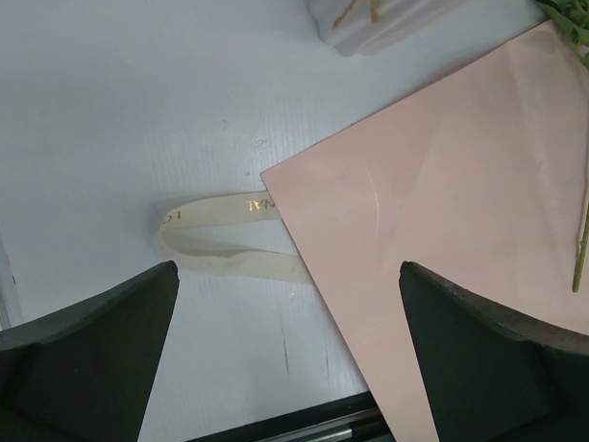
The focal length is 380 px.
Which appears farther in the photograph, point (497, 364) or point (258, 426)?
point (258, 426)

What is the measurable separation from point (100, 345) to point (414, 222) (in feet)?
1.05

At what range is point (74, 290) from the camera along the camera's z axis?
297mm

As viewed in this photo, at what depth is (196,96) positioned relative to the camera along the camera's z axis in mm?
296

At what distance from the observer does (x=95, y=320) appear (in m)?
0.09

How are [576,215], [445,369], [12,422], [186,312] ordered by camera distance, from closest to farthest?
[12,422] → [445,369] → [186,312] → [576,215]

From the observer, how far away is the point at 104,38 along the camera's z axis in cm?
27.3

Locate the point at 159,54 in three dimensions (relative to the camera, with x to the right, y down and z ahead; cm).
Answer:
(-10.2, -12.6, 28.4)

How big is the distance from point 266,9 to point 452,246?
0.28m

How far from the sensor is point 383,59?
0.33 metres

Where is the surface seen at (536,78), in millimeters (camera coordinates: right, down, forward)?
(239, -141, 372)

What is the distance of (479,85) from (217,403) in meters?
0.39

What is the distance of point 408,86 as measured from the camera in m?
0.34

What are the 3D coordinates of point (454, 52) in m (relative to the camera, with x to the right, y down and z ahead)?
(0.146, -0.154, 0.346)

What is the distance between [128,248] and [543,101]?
41.8 centimetres

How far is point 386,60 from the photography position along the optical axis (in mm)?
331

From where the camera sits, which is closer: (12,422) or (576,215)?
(12,422)

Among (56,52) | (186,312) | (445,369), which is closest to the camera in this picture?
(445,369)

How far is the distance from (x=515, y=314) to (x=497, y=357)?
0.02 meters

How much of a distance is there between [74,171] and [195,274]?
123 mm

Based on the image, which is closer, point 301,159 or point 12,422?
point 12,422

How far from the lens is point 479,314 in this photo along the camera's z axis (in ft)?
0.30

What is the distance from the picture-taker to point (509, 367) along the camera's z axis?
0.07 metres
